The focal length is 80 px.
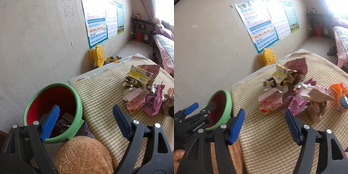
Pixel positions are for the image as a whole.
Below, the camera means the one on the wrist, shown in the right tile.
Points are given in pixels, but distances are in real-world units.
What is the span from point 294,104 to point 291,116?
0.469 ft

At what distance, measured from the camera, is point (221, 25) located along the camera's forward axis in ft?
1.448

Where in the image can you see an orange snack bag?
(342, 97)

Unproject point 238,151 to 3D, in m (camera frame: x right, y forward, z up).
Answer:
(-0.075, 0.191, -0.202)

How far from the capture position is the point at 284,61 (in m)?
0.437

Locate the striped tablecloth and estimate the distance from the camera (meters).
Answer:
(272,134), 0.216 meters

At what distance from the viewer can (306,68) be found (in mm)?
247

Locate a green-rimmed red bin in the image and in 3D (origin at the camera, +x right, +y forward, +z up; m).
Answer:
(220,107), at (-0.262, 0.476, -0.128)

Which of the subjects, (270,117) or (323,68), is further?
(323,68)

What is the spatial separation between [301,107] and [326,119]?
9.7cm

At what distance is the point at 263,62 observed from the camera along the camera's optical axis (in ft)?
2.847

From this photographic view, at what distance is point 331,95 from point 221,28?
761 millimetres

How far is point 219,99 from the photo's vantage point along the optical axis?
1.500ft

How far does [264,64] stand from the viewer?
87.8 centimetres

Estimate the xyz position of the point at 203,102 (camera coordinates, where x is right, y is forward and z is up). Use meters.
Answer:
(-0.470, 0.542, -0.123)

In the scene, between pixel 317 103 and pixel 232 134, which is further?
pixel 317 103

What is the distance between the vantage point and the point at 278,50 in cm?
96.6

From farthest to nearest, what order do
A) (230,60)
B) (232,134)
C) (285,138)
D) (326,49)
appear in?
(326,49), (230,60), (285,138), (232,134)

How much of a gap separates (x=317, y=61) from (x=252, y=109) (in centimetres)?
39.3

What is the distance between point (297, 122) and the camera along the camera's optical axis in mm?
76
